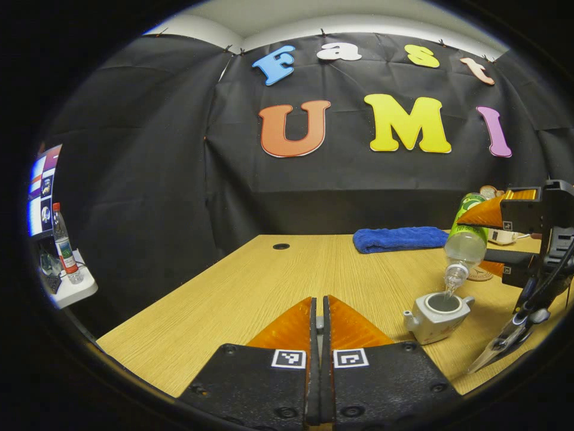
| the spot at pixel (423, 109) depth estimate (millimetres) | 496 |
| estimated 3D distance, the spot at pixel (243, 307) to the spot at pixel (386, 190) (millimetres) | 596 |
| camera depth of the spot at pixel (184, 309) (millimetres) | 245 |
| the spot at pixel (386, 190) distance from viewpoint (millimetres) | 595 |
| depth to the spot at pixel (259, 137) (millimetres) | 726 |
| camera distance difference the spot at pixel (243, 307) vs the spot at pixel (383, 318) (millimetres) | 61 |
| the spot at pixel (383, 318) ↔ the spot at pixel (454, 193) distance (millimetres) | 627 |
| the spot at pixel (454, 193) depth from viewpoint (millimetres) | 499 |
